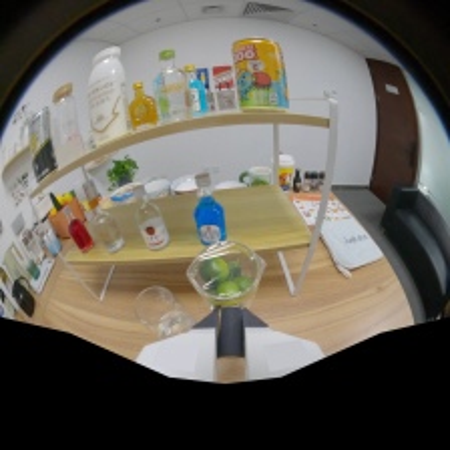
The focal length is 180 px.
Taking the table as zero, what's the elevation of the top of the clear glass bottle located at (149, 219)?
Its top is 232 millimeters up.
